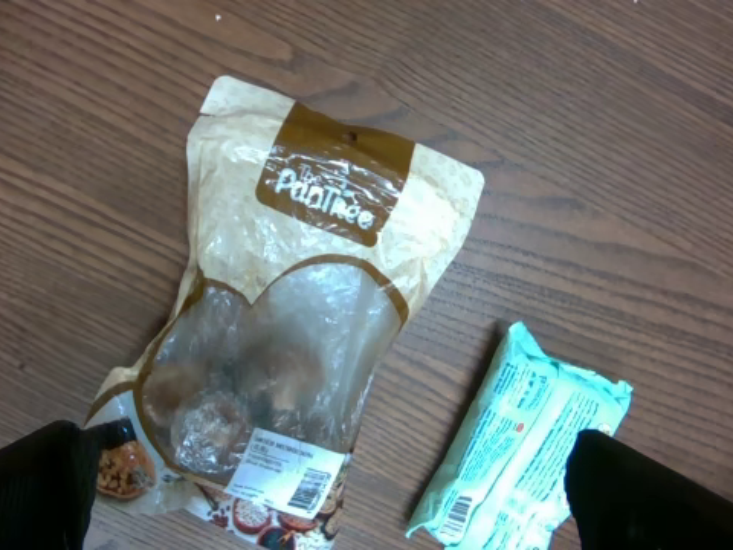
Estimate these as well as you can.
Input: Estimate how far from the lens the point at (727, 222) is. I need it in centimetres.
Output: 30.9 cm
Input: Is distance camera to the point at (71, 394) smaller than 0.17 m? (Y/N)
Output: N
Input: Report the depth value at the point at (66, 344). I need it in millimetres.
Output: 251 mm
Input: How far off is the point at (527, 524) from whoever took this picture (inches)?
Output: 10.7 in
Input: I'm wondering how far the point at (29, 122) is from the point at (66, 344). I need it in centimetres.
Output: 11.9 cm
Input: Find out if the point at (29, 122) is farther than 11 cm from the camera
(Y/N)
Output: Y
